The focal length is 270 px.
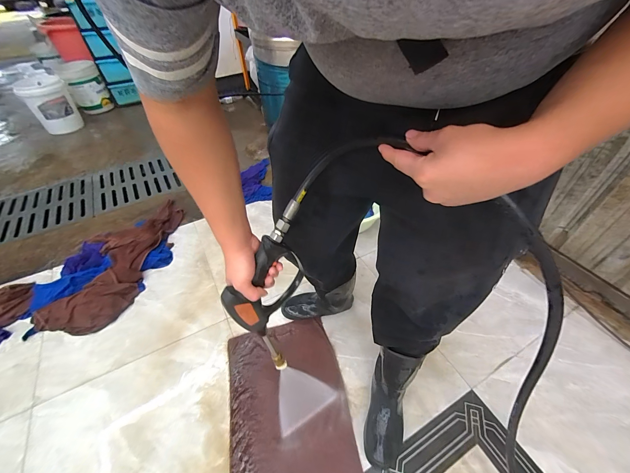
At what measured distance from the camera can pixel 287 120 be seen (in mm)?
478

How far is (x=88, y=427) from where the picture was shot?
30.20 inches

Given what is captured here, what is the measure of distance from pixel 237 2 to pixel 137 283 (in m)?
1.130

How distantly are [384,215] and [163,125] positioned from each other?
366 millimetres

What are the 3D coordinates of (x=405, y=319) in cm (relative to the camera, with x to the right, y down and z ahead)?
(18.3, 16.8, 55.4)

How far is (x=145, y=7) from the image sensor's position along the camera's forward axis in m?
0.227

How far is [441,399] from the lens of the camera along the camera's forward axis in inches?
31.72

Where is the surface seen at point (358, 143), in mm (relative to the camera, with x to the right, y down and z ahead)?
(61, -132, 390)

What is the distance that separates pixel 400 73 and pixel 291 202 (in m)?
0.256

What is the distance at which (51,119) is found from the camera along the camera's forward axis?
1.995 meters

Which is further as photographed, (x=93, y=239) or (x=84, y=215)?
(x=84, y=215)

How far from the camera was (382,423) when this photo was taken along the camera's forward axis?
2.386 ft

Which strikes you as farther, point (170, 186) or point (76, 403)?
point (170, 186)

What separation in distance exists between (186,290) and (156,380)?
1.054 feet

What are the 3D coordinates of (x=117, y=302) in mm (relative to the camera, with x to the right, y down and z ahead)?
(-730, 245, 1014)

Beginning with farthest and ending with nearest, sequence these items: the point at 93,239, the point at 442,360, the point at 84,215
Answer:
the point at 84,215
the point at 93,239
the point at 442,360

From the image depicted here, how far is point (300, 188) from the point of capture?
46.9 cm

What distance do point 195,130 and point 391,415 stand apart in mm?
807

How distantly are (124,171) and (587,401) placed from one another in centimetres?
237.4

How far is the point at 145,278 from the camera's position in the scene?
1103 mm

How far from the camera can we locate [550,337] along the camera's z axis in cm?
37.8

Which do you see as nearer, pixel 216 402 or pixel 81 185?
pixel 216 402

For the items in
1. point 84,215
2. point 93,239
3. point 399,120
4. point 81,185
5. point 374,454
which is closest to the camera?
point 399,120
